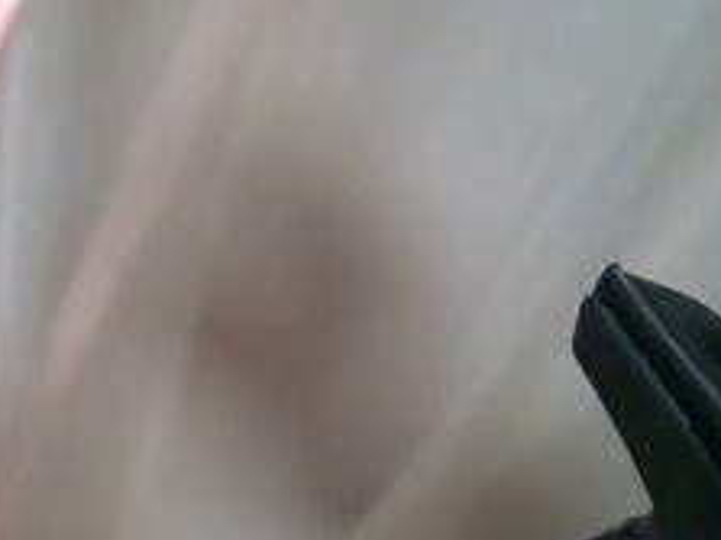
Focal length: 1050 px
[request] Can you tell how far point (716, 88) is from the camera? Tell me briefly.
[reply] Estimated at 46.0 centimeters.
[request] How far away from the viewer does point (645, 182) sit? Tell me briefly.
[reply] Close to 49.5 centimeters.
[request] Give me the range from the camera to point (493, 198). Tell me briefly.
[reply] 48.8 centimeters.
[request] What distance is point (712, 244) from the camera at? Answer in a sentence.
[reply] Point (712, 244) sits about 53.1 centimeters away.
[request] From the camera, how far is point (641, 150)? Tell me briefly.
[reply] Maybe 47.9 centimeters.
[request] 61 centimeters: is point (615, 21) farther than that from the camera? (yes/no)
[reply] no
[request] Can you tell how far point (480, 85) is from the camera? Tell me briefly.
[reply] Close to 43.9 centimeters.
